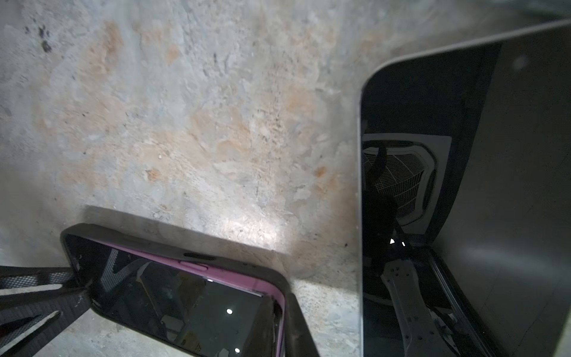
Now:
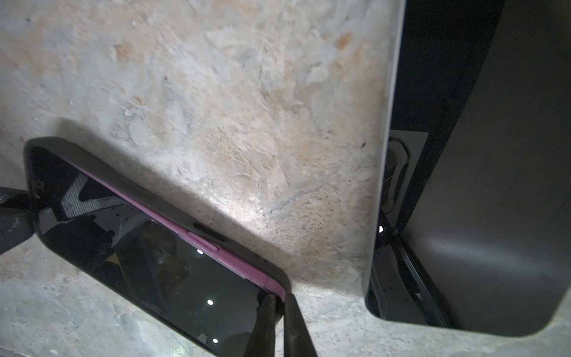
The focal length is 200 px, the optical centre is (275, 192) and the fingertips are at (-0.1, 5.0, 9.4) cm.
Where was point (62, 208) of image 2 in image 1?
[102, 283]
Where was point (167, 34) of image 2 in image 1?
[184, 164]
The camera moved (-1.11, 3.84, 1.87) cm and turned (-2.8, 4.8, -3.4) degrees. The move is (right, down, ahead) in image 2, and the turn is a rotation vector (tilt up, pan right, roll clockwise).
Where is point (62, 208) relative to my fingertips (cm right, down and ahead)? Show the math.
Same point in image 1: (102, 283)
Lens distortion: small, but non-square pixels can throw off triangulation
Estimated depth ≈ 10.8 cm
Right of the camera ≈ -11.5 cm
Down from the camera ≈ 0.7 cm
Offset = (right, down, depth) - fingertips = (-11.5, 0.7, 10.8) - (-0.1, 5.0, 9.4) = (-11.4, -4.3, 1.4) cm
Between the fingers? no
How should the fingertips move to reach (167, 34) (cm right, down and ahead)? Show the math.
Same point in image 1: (184, 164)
Lens distortion: small
With the camera's turn undone = (184, 164) rotated by (2.8, -4.8, 3.4) degrees = (164, 146)
Shift in y = 146 - 34 = 112 px
Pixels from centre = 146 - 192 = -46 px
Depth = (focal length · move down - pixels from centre · move ahead) / shift = (200 · 3.84 - (-46) · 1.87) / 112 = (768 - (-86.02)) / 112 = 854.02 / 112 = 7.6 cm
Right of the camera ≈ -4.1 cm
Down from the camera ≈ -5.7 cm
Offset = (right, down, depth) - fingertips = (-4.1, -5.7, 7.6) - (-0.1, 5.0, 9.4) = (-4.0, -10.7, -1.8) cm
Between the fingers? no
